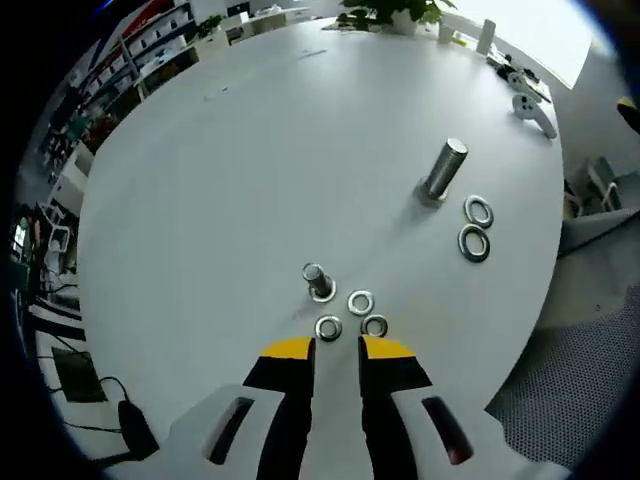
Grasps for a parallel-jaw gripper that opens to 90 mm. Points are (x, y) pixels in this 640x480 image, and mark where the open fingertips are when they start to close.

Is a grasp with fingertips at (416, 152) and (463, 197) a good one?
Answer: Yes

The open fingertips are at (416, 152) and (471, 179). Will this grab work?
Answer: Yes

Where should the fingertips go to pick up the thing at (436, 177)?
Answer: [[425, 162], [461, 176]]

